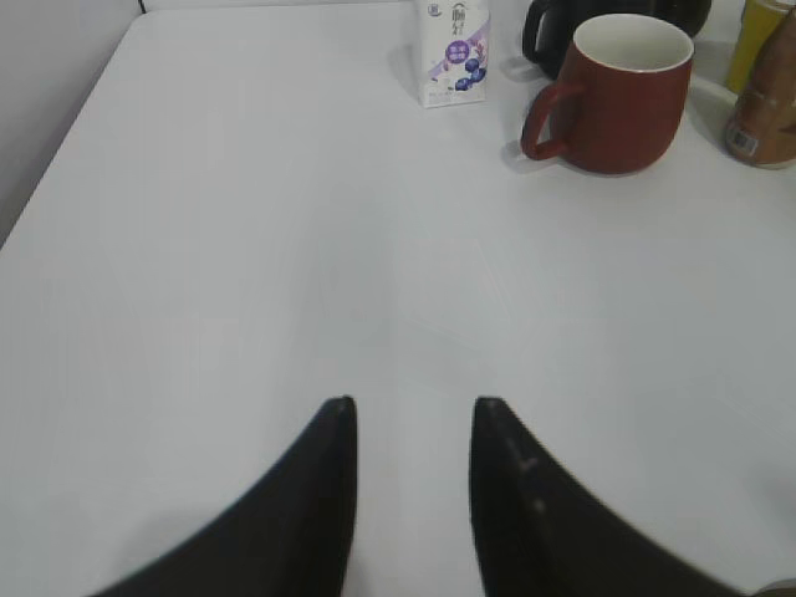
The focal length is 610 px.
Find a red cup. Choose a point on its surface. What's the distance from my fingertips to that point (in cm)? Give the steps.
Where the fingertips would meet: pixel (409, 438), depth ≈ 12.0 cm
Red cup: pixel (624, 93), depth ≈ 39.5 cm
Forward = object depth - fingertip depth = 39.5 - 12.0 = 27.5 cm
Right of the fingertips ≈ 14.3 cm
Down from the fingertips ≈ -15.0 cm
Total distance = √(forward² + right² + down²) = √(27.5² + 14.3² + (-15.0)²) = 34.4 cm
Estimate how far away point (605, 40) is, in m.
0.44
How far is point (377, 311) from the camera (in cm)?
36.6
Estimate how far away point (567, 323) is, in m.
0.36
